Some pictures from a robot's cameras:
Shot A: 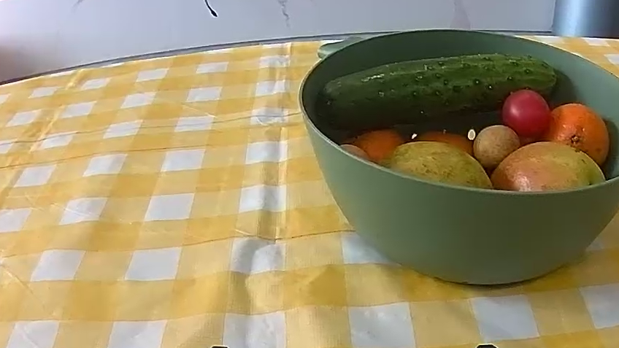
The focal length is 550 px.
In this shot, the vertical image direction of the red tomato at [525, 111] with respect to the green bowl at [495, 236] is up.
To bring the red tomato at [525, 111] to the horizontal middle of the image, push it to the left.
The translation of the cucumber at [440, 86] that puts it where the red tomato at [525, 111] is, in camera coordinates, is 0.050 m to the right, 0.014 m down and 0.004 m back.
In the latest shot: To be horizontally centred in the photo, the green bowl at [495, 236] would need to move left.
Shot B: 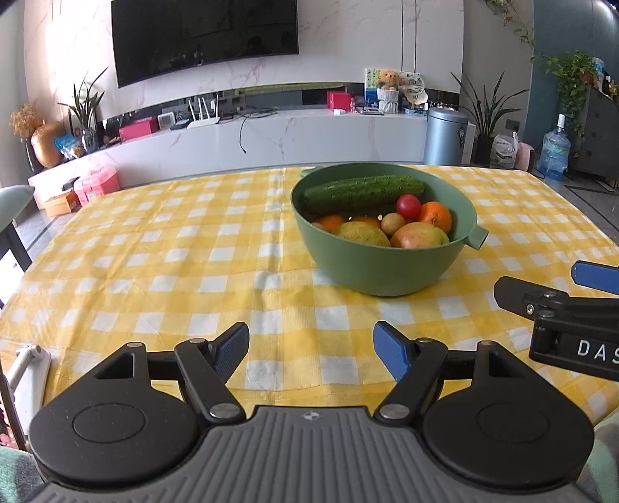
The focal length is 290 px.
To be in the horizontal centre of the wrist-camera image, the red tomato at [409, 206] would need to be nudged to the left.
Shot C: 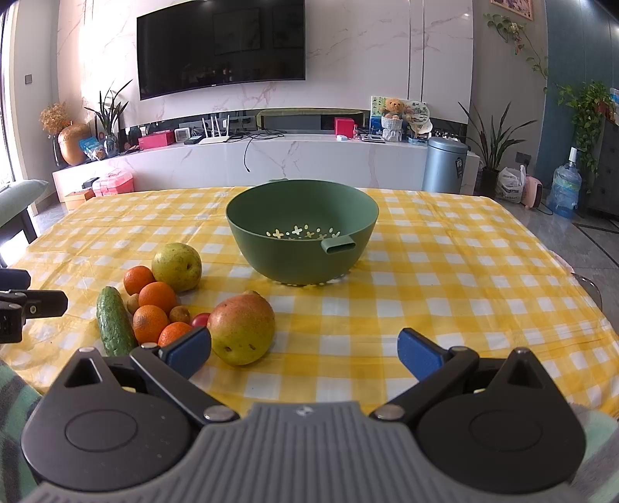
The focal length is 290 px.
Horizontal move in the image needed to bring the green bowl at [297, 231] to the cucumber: left.
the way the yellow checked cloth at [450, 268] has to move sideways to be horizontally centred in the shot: left.
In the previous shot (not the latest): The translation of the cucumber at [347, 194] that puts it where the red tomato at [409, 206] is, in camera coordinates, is 0.071 m to the right, 0.012 m down and 0.003 m back.
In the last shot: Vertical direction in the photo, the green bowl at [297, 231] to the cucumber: down.
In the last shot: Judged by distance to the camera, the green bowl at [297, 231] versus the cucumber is farther.
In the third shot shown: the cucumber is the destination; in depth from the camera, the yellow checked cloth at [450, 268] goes closer
